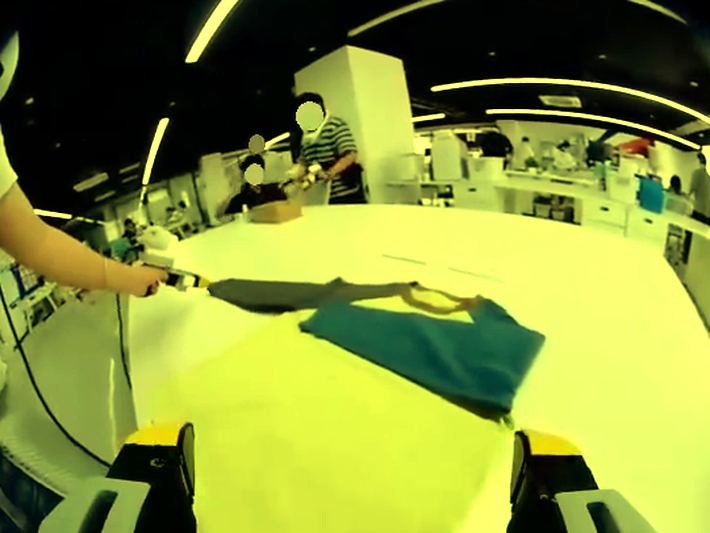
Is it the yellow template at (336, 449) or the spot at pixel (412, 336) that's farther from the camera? Comparing how far the yellow template at (336, 449) and the spot at pixel (412, 336) are from the camera, the farther is the spot at pixel (412, 336).
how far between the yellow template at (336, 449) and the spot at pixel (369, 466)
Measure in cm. A straight line from the yellow template at (336, 449) to the spot at pixel (369, 466) would be 3.3 cm long.
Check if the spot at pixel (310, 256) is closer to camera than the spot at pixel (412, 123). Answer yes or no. Yes
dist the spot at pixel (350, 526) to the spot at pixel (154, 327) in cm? The segment joining the spot at pixel (350, 526) and the spot at pixel (154, 327) has a length of 54.8 cm.
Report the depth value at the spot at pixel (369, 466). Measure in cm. The distance between the lens and the spot at pixel (369, 466) is 17.6 cm.
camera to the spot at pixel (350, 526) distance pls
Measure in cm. The estimated depth of the spot at pixel (350, 526) from the camera is 12.8 cm.
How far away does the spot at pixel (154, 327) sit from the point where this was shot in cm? The range from the camera to the spot at pixel (154, 327) is 47.0 cm.
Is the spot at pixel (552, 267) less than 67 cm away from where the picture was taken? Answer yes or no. Yes
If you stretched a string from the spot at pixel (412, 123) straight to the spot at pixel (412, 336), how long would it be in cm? The distance from the spot at pixel (412, 123) to the spot at pixel (412, 336) is 372.5 cm.
